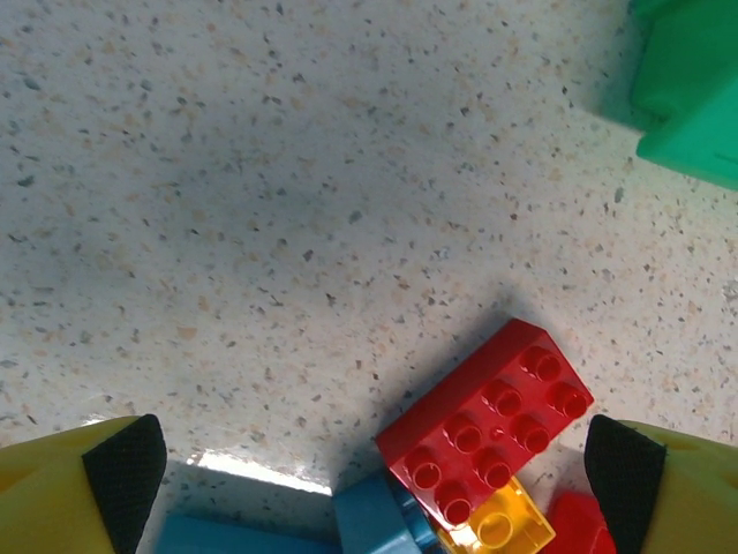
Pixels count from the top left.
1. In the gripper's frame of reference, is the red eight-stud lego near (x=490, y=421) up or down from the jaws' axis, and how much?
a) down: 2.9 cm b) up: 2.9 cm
a) down: 2.9 cm
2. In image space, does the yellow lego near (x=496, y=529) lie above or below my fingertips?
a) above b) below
b) below
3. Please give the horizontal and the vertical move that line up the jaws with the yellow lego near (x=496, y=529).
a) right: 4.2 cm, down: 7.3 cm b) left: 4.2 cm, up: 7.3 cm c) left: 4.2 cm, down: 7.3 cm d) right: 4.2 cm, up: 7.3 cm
a) right: 4.2 cm, down: 7.3 cm
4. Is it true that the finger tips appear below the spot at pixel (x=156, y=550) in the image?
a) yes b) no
b) no
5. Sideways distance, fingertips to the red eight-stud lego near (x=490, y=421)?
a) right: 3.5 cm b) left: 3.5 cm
a) right: 3.5 cm
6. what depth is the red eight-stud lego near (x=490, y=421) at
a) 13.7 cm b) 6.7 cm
a) 13.7 cm
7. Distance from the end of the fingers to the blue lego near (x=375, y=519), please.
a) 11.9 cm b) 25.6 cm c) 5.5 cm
c) 5.5 cm
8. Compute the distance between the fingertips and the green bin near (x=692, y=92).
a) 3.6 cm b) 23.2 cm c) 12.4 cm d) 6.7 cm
c) 12.4 cm
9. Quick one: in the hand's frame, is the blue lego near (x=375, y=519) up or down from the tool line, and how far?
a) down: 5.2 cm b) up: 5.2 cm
a) down: 5.2 cm
